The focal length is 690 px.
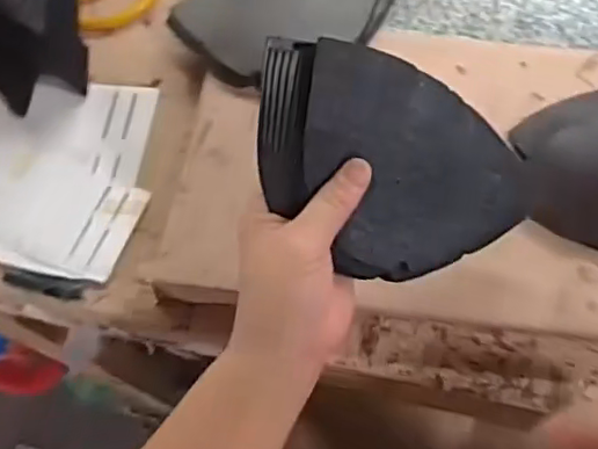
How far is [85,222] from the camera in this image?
1.677ft

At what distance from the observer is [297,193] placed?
0.38 m

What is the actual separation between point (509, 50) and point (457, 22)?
48 mm

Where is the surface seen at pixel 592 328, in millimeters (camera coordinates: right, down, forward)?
(184, 64, 430)

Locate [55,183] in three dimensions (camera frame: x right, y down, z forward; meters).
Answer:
(-0.173, -0.033, 0.524)

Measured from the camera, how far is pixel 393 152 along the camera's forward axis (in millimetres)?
385

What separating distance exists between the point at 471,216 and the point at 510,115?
10.9 centimetres

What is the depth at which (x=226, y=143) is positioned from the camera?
48.7 centimetres

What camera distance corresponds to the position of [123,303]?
0.50 meters

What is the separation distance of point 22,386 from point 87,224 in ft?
1.95

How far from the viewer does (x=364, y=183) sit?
0.37 meters

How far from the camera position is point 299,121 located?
36.5 cm

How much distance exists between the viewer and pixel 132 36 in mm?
569

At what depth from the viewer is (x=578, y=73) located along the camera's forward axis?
487 mm

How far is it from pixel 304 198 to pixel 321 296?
0.05 metres

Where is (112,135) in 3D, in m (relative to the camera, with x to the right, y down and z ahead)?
(-0.138, -0.071, 0.538)

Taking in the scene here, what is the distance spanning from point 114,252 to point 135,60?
16.1cm
